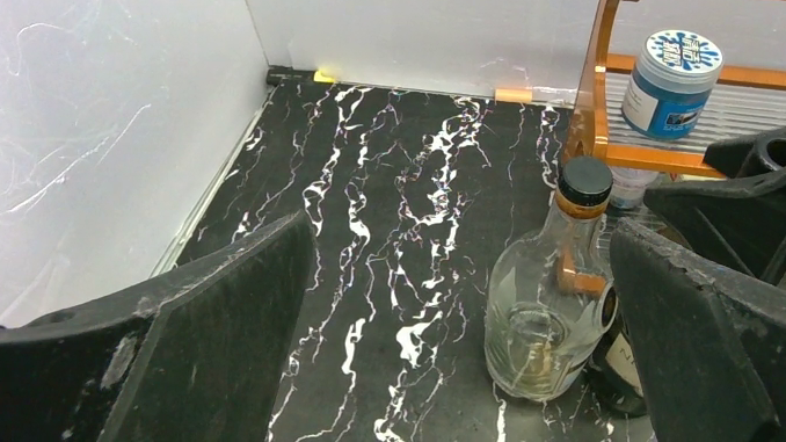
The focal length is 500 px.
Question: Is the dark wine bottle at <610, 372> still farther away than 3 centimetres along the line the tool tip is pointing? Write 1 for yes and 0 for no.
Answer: 1

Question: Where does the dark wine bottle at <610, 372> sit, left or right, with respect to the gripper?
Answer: Right, I think.

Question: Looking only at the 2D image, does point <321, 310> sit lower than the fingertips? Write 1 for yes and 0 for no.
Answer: 1.

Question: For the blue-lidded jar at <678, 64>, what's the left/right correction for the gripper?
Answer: Around 16.5 centimetres to the right.

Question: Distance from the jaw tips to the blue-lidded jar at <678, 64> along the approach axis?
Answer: Roughly 22.3 centimetres ahead of the tips.

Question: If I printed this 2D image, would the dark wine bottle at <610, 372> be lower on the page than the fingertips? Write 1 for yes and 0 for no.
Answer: 1.

